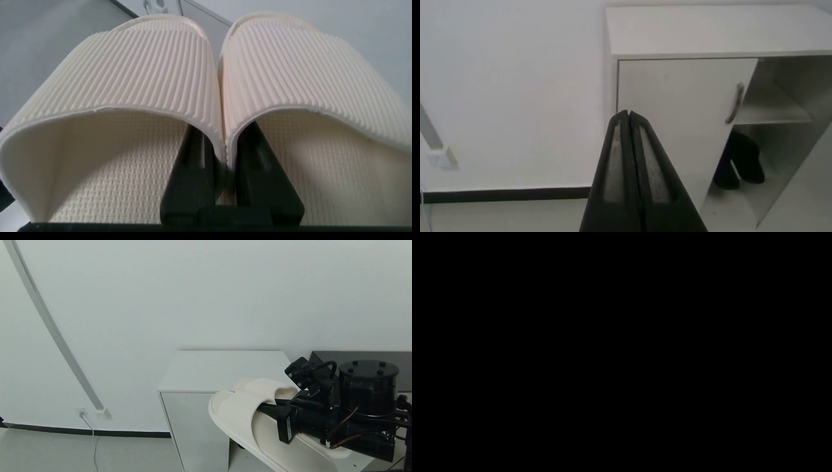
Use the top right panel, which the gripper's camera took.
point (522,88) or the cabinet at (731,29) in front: the cabinet at (731,29)
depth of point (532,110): 0.84 m
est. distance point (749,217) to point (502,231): 0.92 m
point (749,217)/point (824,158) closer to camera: point (824,158)
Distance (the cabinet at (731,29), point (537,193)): 0.92 m
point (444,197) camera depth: 1.04 m
